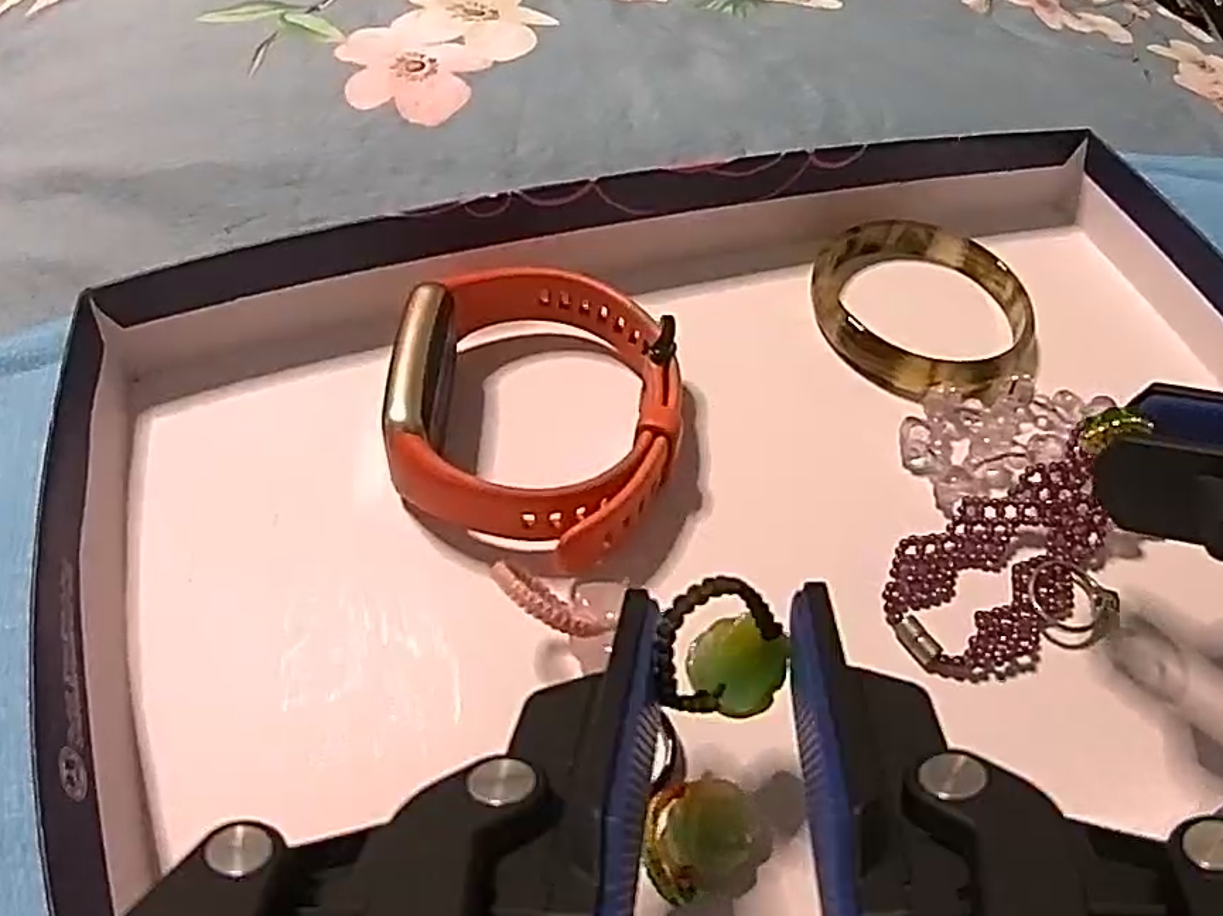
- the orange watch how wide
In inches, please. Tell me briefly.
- I'd put it at 2.4 inches.
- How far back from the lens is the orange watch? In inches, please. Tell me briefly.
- Looks like 6.4 inches.
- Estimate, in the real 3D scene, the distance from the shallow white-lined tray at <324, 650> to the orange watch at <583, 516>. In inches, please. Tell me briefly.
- Around 2.3 inches.
